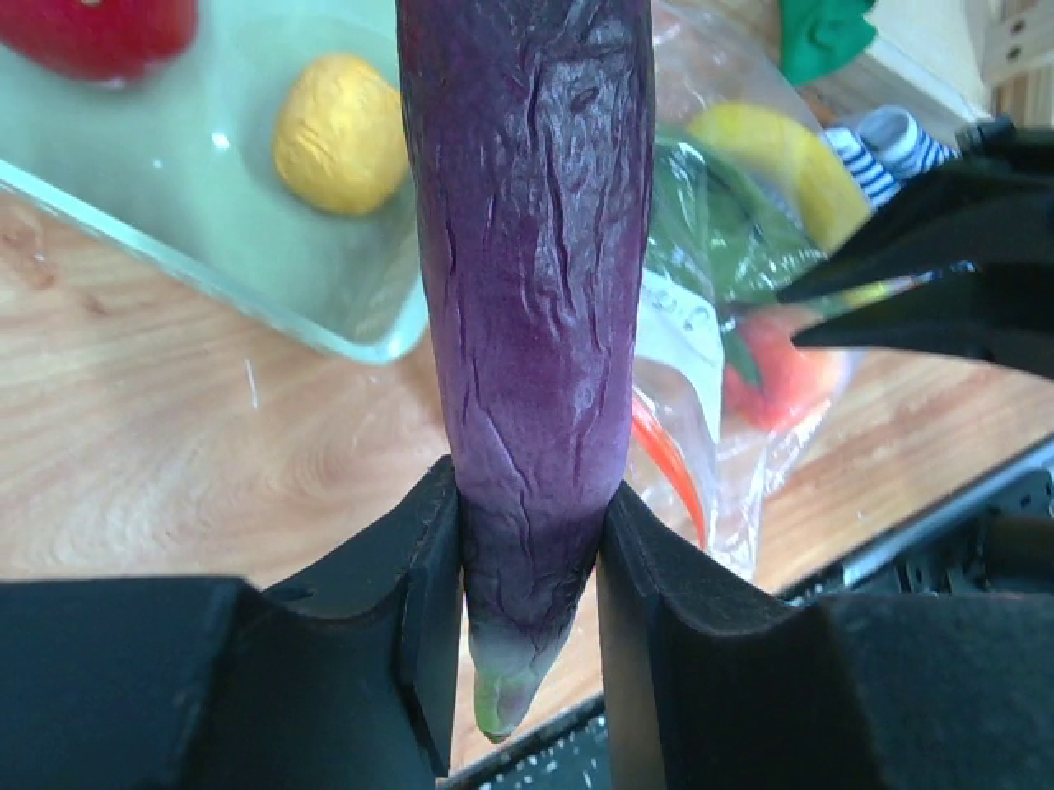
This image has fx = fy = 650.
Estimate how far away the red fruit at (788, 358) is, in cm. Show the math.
Actual size ≈ 6.7 cm
Edges: (768, 430), (803, 310)
Size in pixels = √((803 − 768)² + (430 − 310)²) = 125 px
Depth = focal length × actual size / size in pixels = 650 × 6.7 / 125 = 34.8 cm
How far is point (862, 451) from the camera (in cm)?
45.1
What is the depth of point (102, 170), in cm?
26.2
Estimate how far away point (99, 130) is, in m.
0.262
